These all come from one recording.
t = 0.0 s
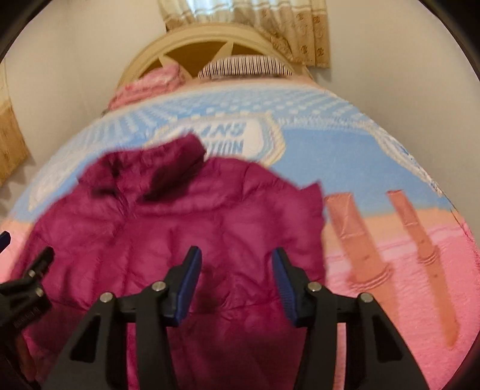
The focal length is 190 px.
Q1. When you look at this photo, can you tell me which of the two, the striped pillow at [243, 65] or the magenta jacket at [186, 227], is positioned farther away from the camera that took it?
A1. The striped pillow

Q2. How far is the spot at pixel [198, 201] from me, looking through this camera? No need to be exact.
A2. About 20 cm

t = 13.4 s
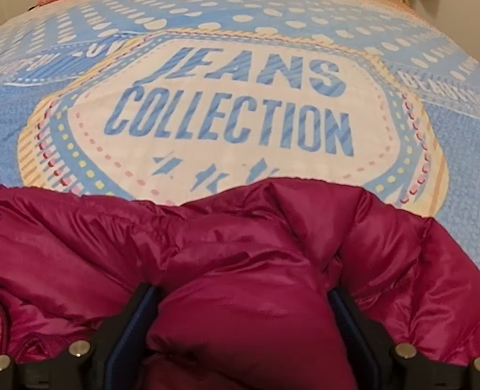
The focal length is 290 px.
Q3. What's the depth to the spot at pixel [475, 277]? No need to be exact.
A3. About 9 cm

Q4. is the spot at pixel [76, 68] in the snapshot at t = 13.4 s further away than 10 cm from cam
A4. Yes

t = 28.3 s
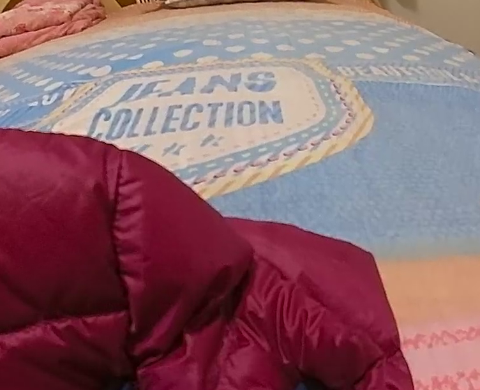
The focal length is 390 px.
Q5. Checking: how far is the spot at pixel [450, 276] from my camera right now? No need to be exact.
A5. About 17 cm

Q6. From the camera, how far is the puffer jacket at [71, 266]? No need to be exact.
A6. About 10 cm

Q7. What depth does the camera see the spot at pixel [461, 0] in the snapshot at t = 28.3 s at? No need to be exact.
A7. About 147 cm

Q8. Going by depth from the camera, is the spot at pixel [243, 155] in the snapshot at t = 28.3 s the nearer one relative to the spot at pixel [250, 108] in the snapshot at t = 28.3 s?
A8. Yes

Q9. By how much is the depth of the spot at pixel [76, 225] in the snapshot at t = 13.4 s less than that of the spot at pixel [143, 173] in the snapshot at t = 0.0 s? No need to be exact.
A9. 16 cm

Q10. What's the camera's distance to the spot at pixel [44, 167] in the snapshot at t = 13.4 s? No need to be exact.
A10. About 16 cm

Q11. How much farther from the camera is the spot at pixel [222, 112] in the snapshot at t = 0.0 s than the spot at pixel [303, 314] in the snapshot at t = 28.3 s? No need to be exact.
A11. 38 cm

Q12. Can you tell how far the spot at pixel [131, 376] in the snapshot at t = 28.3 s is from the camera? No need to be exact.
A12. About 10 cm

